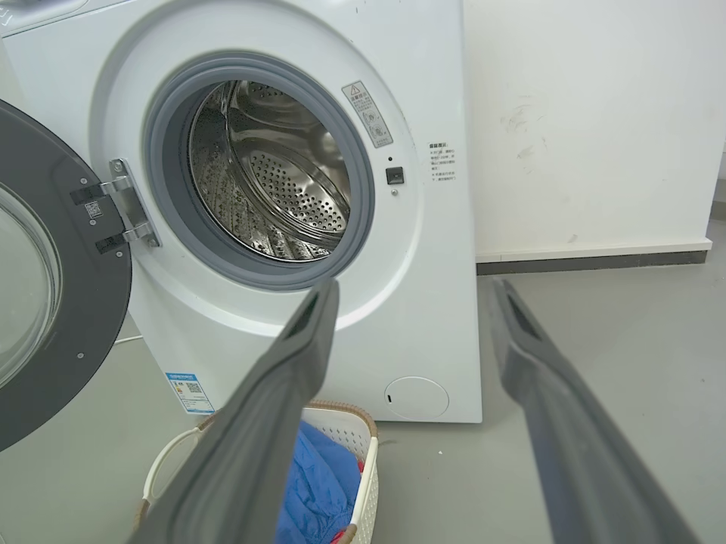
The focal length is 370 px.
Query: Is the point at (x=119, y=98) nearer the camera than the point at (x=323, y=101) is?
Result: No.
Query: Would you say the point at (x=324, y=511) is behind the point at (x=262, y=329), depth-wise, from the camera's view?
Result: No.
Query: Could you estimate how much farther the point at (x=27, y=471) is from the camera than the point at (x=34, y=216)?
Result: The point at (x=27, y=471) sits 32.0 centimetres further back.
